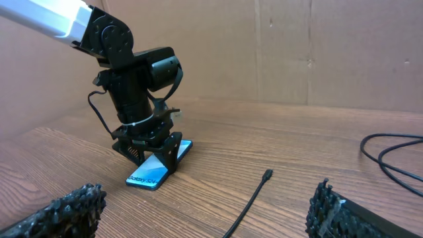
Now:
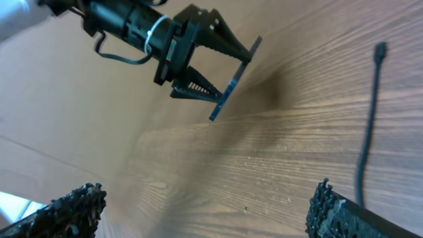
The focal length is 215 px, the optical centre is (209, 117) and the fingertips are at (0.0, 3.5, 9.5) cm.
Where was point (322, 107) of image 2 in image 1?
[219, 190]
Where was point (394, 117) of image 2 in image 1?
[256, 218]
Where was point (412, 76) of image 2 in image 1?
[275, 198]
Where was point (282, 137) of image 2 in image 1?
[180, 198]
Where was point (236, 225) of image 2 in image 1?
out of view
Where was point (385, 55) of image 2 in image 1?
[269, 179]
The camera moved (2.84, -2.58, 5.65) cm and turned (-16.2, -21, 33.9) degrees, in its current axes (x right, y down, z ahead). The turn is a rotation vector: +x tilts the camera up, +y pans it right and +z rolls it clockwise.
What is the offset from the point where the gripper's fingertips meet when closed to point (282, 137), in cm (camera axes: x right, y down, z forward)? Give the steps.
In image 1: (180, 198)
Lens distortion: small
With the camera's turn undone = (180, 198) rotated by (16.2, 21, -33.9) degrees = (288, 118)
Parallax in y = 118 − 137 = -19 px
Pixels from centre = 118 − 117 = 1 px
Depth = (focal length × move down − pixels from centre × move ahead) / parallax = (215 × (-2.58) − 1 × 5.65) / (-19) = (-554.7 − 5.65) / (-19) = -560.35 / (-19) = 29.5 cm
Right of the camera = (x − centre x) × depth / focal length = (282 − 209) × 29.5 / 215 = 10.0 cm
Down from the camera = (y − centre y) × depth / focal length = (137 − 117) × 29.5 / 215 = 2.7 cm
From the fingertips = (right, down, depth) − fingertips = (10.0, 2.7, 29.5) − (0.0, 3.5, 9.5) = (10.0, -0.8, 20.0) cm
Between the fingers? no
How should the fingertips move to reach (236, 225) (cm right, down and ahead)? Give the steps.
In image 1: out of view, so can't triangulate
Depth by eye ≈ 29.1 cm
Right of the camera = (x − centre x) × depth / focal length = (236 − 209) × 29.1 / 215 = 3.7 cm
Down from the camera = (y − centre y) × depth / focal length = (225 − 117) × 29.1 / 215 = 14.6 cm
From the fingertips = (right, down, depth) − fingertips = (3.7, 14.6, 29.1) − (0.0, 3.5, 9.5) = (3.7, 11.1, 19.6) cm
Between the fingers? no
